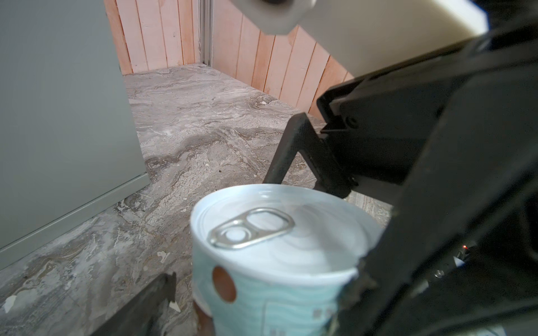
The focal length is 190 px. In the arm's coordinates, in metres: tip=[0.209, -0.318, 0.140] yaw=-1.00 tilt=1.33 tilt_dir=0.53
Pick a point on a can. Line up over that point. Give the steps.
Can: pixel (284, 238)
Where the gripper would land: (262, 282)
Error right in the image ≈ 0.002 m
Error up in the image ≈ -0.001 m
Image right, in the arm's axes = (cos(yaw), sin(yaw)) = (cos(-1.00), sin(-1.00)) = (0.540, -0.841)
Image up, in the arm's axes = (-sin(yaw), cos(yaw)) = (0.841, 0.540)
Move = error right × image right + error up × image up = 0.002 × (0.540, -0.841) + (-0.001) × (0.841, 0.540) = (0.000, -0.002) m
Target = tip + move = (0.209, -0.318) + (0.000, -0.002) = (0.209, -0.320) m
Length of the move = √(0.000² + (-0.002)²) = 0.002 m
Lined up to begin with (within 0.02 m)? 0.002 < 0.02, so yes
